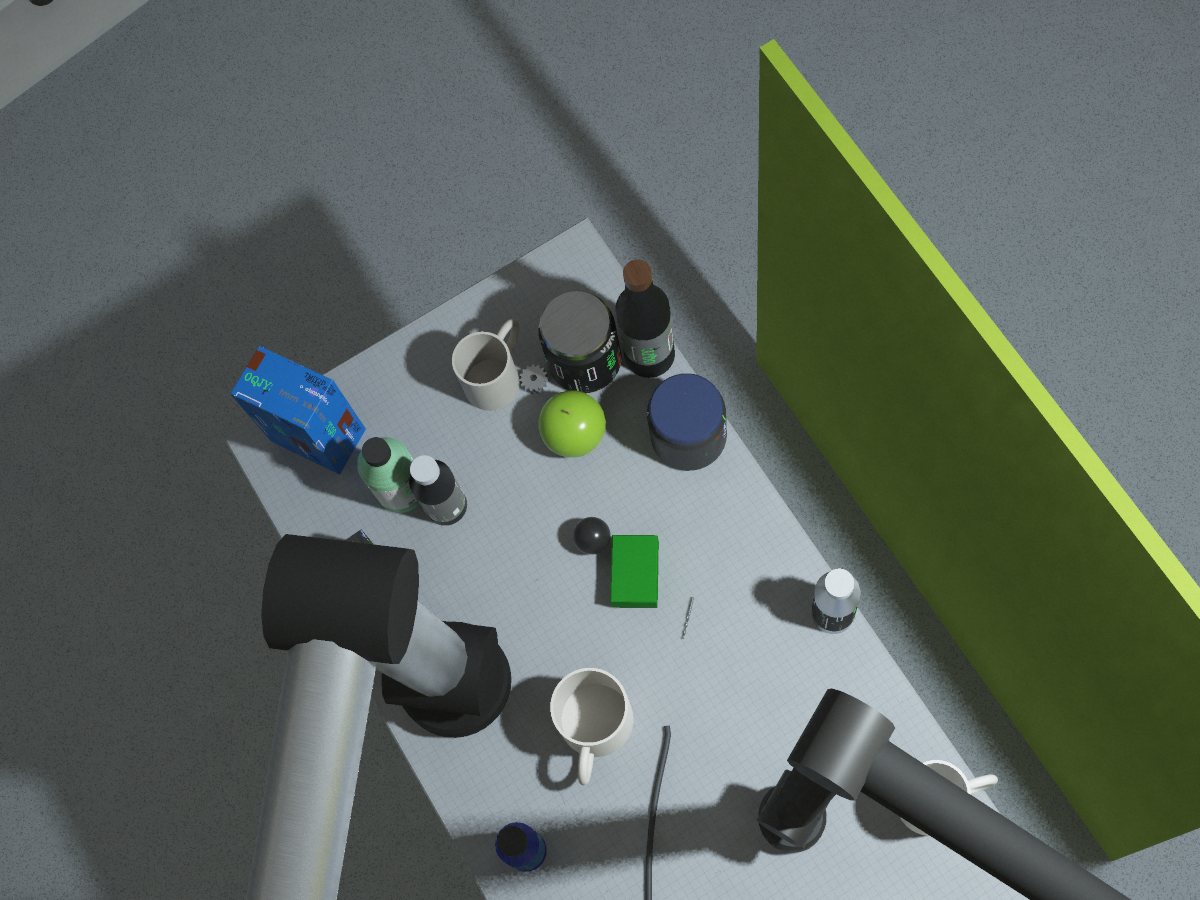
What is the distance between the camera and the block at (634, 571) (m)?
About 1.83 m.
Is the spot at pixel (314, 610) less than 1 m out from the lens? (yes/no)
no
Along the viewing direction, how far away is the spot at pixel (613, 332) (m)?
1.85 m, roughly.
